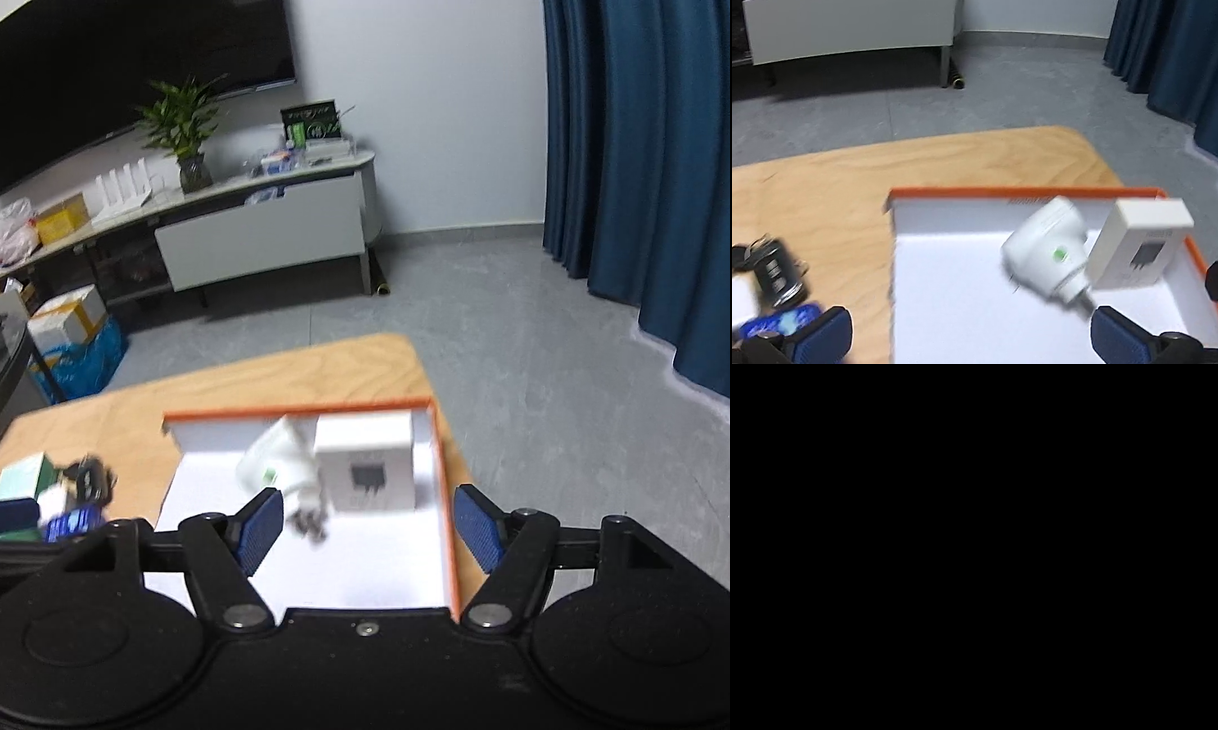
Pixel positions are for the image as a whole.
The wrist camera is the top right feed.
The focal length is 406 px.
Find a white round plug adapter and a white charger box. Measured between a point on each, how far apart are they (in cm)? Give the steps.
White round plug adapter: at (1047, 253), depth ≈ 27.1 cm
White charger box: at (1139, 247), depth ≈ 26.5 cm
Difference in the image plane ≈ 6.5 cm
Depth difference = 27.1 − 26.5 = 0.6 cm
Total distance = √(difference in the image plane² + depth difference²) = √(6.5² + 0.6²) = 6.5 cm
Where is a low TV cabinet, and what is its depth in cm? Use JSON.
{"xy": [812, 7], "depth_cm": 93.0}
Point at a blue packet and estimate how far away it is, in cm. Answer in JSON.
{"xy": [785, 320], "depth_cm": 22.8}
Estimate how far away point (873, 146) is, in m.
0.412
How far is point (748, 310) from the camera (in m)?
0.235
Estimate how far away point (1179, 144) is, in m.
1.214
